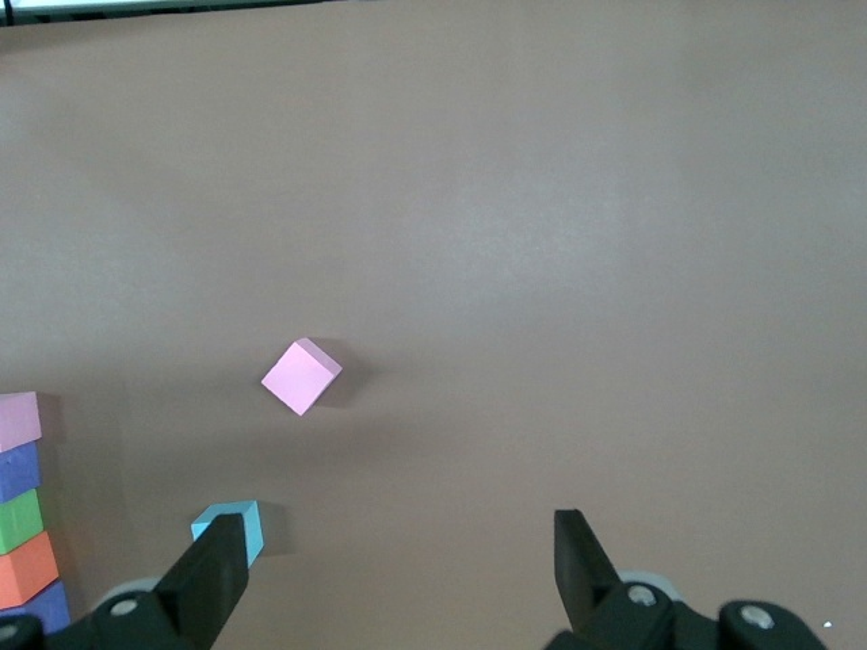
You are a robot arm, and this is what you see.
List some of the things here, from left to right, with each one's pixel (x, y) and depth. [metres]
1. pink cube: [19, 413], 0.623 m
2. blue cube: [19, 466], 0.620 m
3. pink cube: [304, 371], 0.585 m

